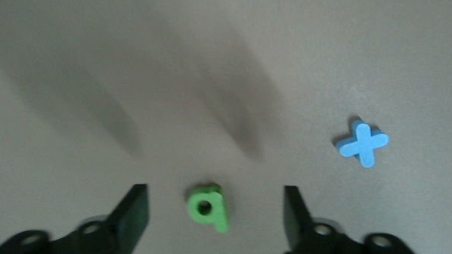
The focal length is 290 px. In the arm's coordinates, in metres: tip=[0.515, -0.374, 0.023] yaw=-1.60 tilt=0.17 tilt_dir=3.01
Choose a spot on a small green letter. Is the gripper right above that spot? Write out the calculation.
Small green letter: at (206, 209)
Spot straight below the gripper: (218, 178)
Error right in the image ~ -0.009 m
Error up in the image ~ -0.024 m
Image right, in the arm's axes = (cos(yaw), sin(yaw)) = (cos(-1.60), sin(-1.60)) = (-0.029, -1.000)
Image up, in the arm's axes = (-sin(yaw), cos(yaw)) = (1.000, -0.029)
Move = error right * image right + error up * image up = -0.009 * (-0.029, -1.000) + (-0.024) * (1.000, -0.029) = (-0.024, 0.010) m
New position = tip + move = (0.515, -0.374) + (-0.024, 0.010) = (0.491, -0.364) m
Distance to move = sqrt((-0.024)**2 + 0.010**2) = 0.026 m
Lined up (within 0.02 m)? 0.026 >= 0.02, so no
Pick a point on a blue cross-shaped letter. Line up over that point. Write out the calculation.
Blue cross-shaped letter: at (361, 145)
Spot straight below the gripper: (218, 178)
Error right in the image ~ 0.088 m
Error up in the image ~ 0.026 m
Image right, in the arm's axes = (cos(yaw), sin(yaw)) = (cos(-1.60), sin(-1.60)) = (-0.029, -1.000)
Image up, in the arm's axes = (-sin(yaw), cos(yaw)) = (1.000, -0.029)
Move = error right * image right + error up * image up = 0.088 * (-0.029, -1.000) + 0.026 * (1.000, -0.029) = (0.023, -0.089) m
New position = tip + move = (0.515, -0.374) + (0.023, -0.089) = (0.538, -0.463) m
Distance to move = sqrt(0.023**2 + (-0.089)**2) = 0.092 m
Already lined up (within 0.02 m)? 0.092 >= 0.02, so no
